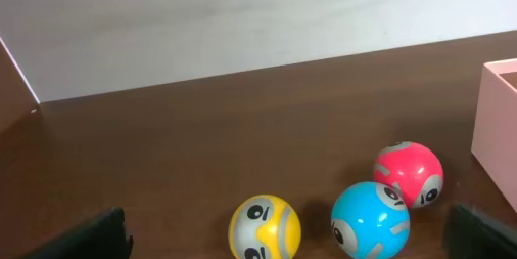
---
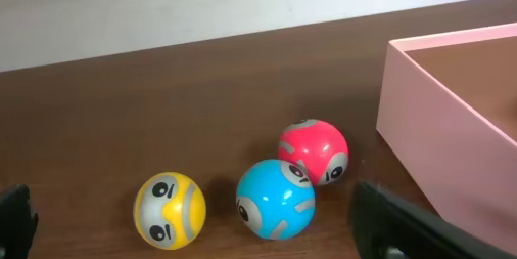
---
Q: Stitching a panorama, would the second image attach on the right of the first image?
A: Yes
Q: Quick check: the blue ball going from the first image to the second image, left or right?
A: Left
